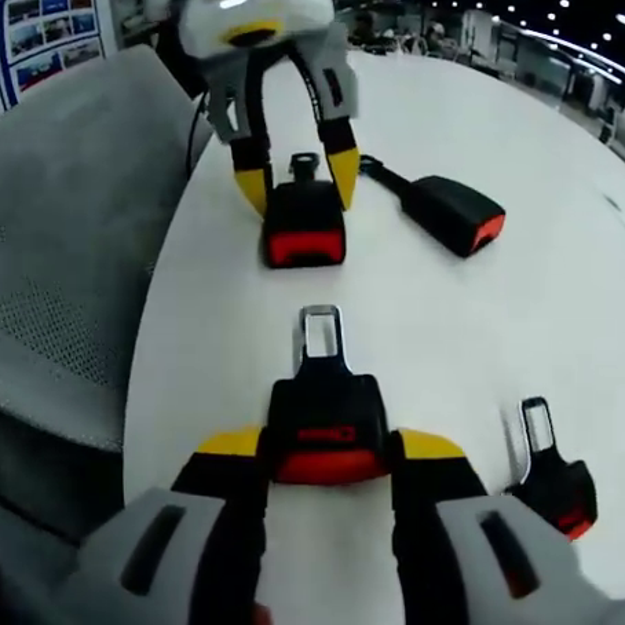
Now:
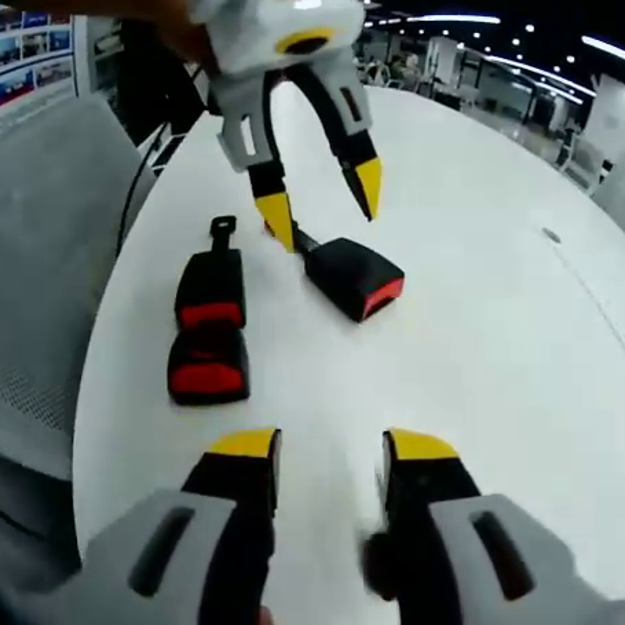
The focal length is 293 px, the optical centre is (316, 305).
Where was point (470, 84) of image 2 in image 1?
[508, 58]
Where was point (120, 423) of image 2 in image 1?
[190, 370]
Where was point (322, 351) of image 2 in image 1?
[431, 286]
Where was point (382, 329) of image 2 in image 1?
[486, 265]
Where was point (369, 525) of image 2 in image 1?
[493, 478]
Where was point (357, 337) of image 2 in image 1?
[464, 272]
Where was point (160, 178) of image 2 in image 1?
hidden
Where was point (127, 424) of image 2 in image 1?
[200, 371]
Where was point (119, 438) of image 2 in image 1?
[188, 389]
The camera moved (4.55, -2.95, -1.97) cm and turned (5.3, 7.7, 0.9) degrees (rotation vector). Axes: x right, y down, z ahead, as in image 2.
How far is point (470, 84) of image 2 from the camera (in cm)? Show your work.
In image 1: (508, 58)
Lens distortion: too large to triangulate
Depth ≈ 312.2 cm
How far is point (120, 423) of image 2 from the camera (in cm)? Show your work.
In image 1: (190, 370)
Lens distortion: too large to triangulate
Depth ≈ 15.5 cm
